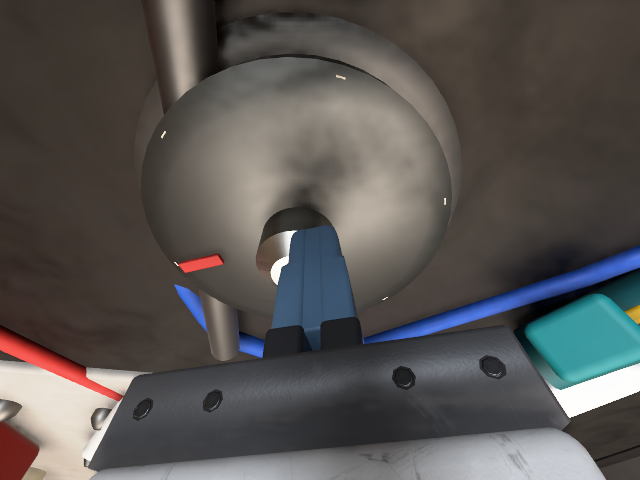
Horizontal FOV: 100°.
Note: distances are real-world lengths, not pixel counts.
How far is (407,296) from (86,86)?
27.3 cm

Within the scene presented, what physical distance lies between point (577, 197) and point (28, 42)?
0.339 m

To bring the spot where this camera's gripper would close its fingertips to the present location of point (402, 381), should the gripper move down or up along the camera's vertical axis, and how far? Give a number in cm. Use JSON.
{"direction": "down", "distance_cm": 2.1}

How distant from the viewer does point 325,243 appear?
0.107 metres

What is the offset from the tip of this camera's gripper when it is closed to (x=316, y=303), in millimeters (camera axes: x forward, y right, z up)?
(-45, -2, -12)

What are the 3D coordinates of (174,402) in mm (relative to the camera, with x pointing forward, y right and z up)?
(63, -34, -38)

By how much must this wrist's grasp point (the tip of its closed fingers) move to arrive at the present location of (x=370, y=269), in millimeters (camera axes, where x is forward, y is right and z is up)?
(46, 33, -11)

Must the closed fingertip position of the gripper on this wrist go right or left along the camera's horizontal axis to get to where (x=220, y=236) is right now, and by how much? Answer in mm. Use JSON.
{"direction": "left", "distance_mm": 60}

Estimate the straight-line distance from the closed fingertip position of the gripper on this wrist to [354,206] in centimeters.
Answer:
3.7

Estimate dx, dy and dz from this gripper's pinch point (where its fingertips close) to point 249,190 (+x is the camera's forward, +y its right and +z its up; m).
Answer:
(0.010, -0.038, 0.035)

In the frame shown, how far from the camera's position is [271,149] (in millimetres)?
128

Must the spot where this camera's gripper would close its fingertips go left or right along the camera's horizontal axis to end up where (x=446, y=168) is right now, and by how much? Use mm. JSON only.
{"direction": "right", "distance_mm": 65}

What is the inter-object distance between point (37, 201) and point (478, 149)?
29.9 centimetres

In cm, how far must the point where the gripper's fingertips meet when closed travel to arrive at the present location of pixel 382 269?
6.3

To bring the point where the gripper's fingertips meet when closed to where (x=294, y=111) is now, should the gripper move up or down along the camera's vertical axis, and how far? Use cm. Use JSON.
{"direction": "up", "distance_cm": 6.5}

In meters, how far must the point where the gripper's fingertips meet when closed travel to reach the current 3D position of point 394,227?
0.052

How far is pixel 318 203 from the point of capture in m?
0.146

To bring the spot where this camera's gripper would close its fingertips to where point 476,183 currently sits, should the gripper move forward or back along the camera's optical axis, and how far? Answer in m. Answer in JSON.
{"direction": "forward", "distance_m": 0.051}

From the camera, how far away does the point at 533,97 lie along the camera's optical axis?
0.150 metres

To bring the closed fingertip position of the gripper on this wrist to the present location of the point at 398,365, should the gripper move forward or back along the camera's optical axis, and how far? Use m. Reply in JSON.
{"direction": "back", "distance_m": 0.072}
